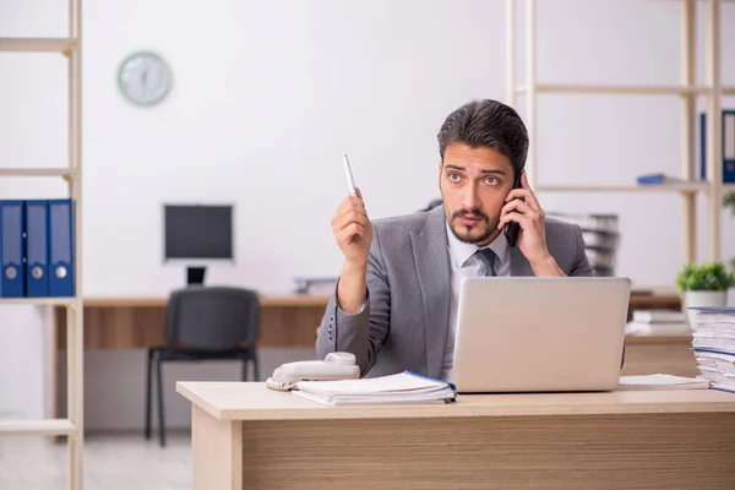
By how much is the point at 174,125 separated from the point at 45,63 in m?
0.83

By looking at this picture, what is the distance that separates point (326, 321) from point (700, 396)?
0.74m

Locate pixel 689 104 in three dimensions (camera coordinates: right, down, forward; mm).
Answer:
(1394, -608, 4688)

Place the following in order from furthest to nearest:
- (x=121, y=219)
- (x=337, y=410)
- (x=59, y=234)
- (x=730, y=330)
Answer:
(x=121, y=219)
(x=59, y=234)
(x=730, y=330)
(x=337, y=410)

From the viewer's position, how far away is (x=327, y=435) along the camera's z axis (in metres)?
1.84

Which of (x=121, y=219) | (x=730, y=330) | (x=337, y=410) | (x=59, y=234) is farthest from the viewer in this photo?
(x=121, y=219)

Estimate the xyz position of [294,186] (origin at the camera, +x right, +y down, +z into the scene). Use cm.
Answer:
(-45, -36, 671)

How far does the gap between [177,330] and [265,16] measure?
2.17 m

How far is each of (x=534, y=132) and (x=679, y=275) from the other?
2.68ft

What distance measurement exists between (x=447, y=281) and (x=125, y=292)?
4438 mm

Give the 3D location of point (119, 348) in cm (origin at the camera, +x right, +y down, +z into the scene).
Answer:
(-140, 59, 612)

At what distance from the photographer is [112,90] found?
6.56m

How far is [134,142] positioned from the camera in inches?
258

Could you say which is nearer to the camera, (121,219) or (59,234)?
(59,234)

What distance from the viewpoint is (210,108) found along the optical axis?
6672 millimetres

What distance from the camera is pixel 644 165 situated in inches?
281

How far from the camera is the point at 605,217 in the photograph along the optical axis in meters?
5.23

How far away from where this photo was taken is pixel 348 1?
683 cm

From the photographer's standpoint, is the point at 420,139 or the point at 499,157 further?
the point at 420,139

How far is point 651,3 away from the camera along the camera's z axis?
7.16m

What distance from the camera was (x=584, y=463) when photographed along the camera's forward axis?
195cm

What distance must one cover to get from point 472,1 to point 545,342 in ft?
17.8

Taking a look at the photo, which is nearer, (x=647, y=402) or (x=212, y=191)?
(x=647, y=402)
